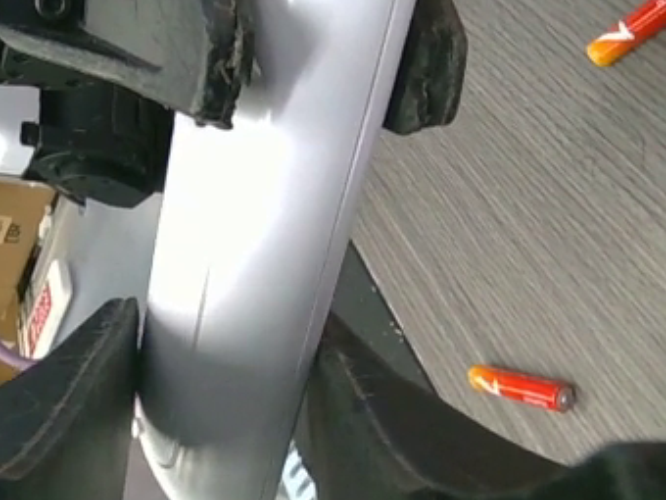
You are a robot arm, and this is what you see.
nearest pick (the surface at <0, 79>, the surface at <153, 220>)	The surface at <0, 79>.
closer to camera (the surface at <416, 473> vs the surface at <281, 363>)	The surface at <416, 473>.
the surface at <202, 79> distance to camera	89 mm.
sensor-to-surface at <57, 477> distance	78 mm.
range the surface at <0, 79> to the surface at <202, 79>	250 mm.
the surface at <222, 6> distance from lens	89 mm.
